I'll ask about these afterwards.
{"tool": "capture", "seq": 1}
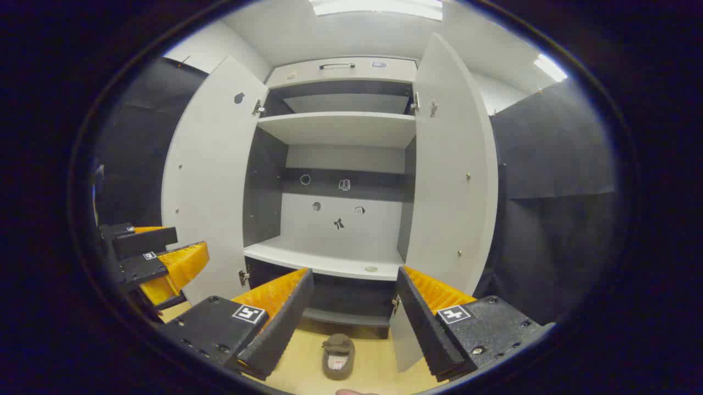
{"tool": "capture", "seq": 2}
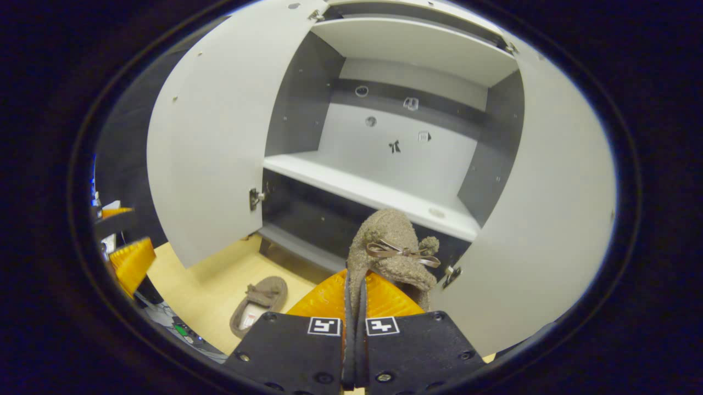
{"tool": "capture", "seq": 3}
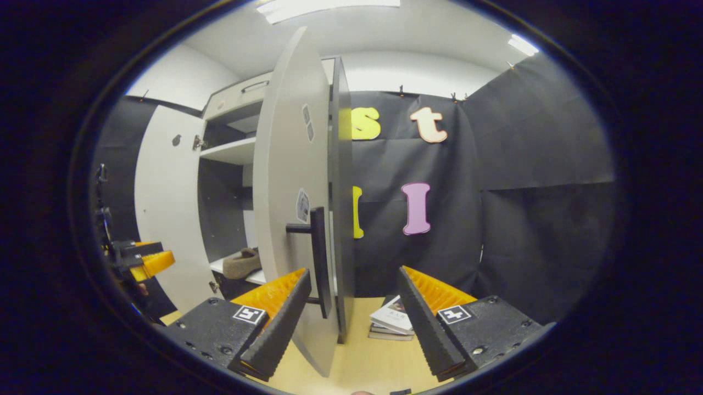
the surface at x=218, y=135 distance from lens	50.8cm
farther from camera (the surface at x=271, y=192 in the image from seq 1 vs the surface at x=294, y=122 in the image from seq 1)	the surface at x=271, y=192 in the image from seq 1
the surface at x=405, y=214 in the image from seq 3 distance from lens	87.0cm
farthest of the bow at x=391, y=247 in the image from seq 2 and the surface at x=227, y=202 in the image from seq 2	the surface at x=227, y=202 in the image from seq 2
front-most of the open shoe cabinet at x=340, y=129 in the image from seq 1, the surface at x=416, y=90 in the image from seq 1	the surface at x=416, y=90 in the image from seq 1
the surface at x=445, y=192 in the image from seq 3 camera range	81.7cm
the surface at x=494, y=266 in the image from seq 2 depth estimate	16.4cm
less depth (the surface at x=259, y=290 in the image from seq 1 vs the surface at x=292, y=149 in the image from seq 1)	the surface at x=259, y=290 in the image from seq 1
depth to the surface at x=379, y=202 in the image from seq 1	67.2cm
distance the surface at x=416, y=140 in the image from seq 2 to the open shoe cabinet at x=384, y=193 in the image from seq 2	26.9cm
